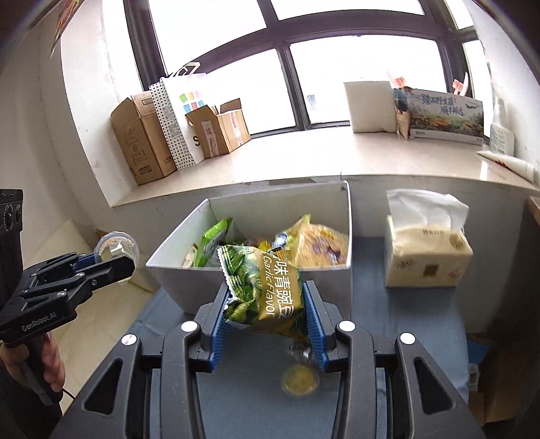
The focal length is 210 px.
the crinkly green pea bag z distance from camera: 10.2 cm
the spot at pixel x=116, y=165 depth: 73.7 cm
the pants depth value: not visible
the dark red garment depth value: dark red garment not found
